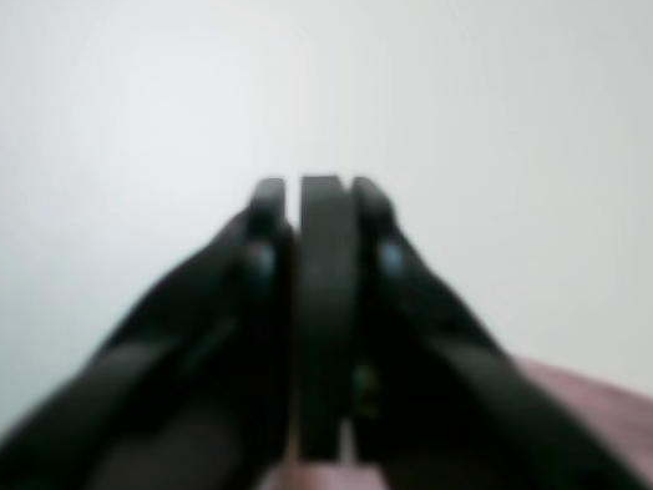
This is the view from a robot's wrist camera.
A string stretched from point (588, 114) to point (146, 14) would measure 0.11 meters.
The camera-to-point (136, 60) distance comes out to 0.14 meters.
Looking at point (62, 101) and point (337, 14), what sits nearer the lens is point (62, 101).
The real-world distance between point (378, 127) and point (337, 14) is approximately 0.03 meters.
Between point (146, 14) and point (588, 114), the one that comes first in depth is point (146, 14).
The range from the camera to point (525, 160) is 0.16 meters.
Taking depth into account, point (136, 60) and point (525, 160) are 0.09 meters apart.
